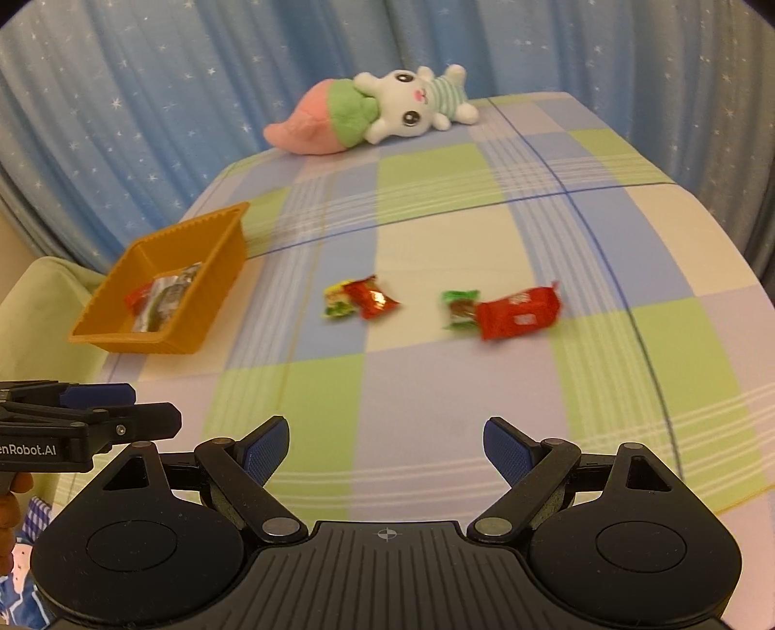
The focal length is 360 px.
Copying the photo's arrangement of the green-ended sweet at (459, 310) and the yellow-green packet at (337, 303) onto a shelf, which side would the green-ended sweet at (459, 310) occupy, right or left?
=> right
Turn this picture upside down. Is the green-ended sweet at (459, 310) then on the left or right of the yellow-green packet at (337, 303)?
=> left
